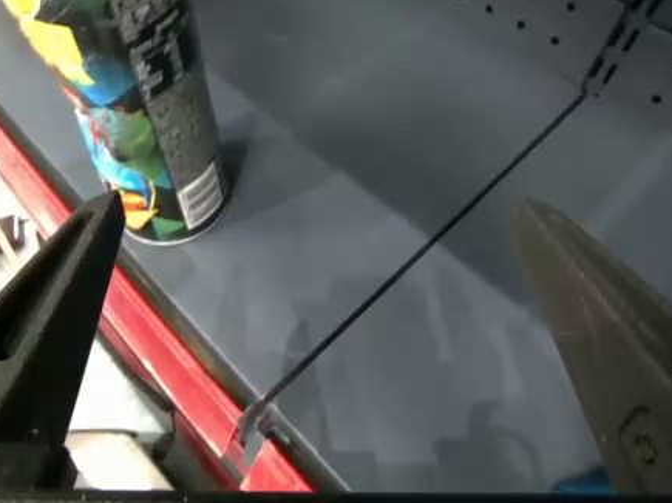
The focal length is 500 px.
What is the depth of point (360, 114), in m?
0.323
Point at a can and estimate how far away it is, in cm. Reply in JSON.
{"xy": [130, 79], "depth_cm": 17.9}
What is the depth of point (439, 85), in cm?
33.4
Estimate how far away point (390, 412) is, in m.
0.224
